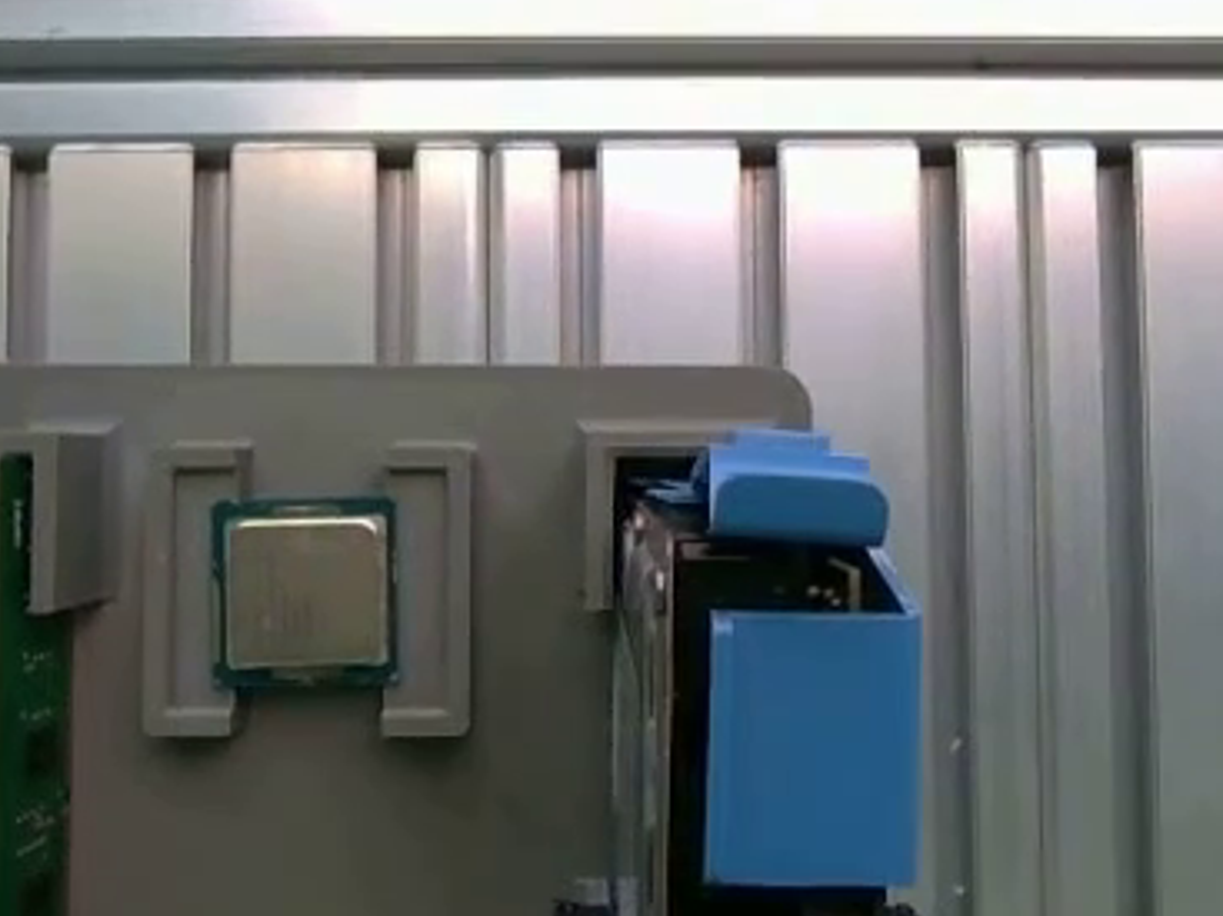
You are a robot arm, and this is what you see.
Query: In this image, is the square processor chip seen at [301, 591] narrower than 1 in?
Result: No.
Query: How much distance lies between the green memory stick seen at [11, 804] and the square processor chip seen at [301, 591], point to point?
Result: 0.07 m.
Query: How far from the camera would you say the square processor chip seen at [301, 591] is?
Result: 0.26 m.
